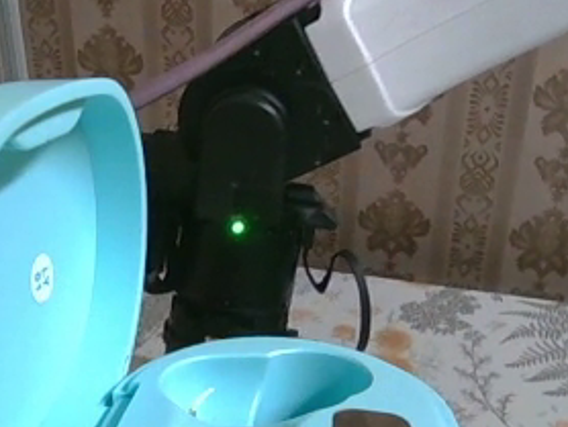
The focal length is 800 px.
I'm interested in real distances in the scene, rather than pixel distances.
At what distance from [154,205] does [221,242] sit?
0.04 m

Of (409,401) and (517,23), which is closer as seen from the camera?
(409,401)

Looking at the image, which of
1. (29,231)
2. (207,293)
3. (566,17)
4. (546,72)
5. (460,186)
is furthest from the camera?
(460,186)

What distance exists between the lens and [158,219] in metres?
0.36

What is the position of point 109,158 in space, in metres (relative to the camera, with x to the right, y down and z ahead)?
(-0.022, -0.007, 0.100)

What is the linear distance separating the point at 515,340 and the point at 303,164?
1.247 ft

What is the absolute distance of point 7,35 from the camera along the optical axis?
2.499 ft

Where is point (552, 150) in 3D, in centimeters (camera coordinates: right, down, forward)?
(23.1, -5.4, 69.8)

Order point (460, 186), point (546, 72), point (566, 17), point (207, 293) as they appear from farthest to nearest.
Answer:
point (460, 186), point (546, 72), point (207, 293), point (566, 17)

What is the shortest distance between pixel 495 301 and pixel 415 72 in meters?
0.42

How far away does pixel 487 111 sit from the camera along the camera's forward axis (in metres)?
0.70

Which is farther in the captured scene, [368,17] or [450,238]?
[450,238]

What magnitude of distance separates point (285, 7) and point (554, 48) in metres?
0.42

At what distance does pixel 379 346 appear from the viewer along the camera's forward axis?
24.58 inches

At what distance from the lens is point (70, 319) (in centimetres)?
9.8

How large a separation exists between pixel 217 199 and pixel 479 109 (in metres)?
0.43

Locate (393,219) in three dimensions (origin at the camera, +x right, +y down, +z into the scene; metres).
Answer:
(0.103, 0.006, 0.763)

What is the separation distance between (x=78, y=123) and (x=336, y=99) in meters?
0.22

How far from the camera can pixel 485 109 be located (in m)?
0.70

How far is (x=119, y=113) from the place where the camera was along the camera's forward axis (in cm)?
9.4

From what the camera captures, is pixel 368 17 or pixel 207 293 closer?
pixel 368 17

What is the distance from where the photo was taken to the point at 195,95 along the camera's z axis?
0.31 meters

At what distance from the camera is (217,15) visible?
718 mm
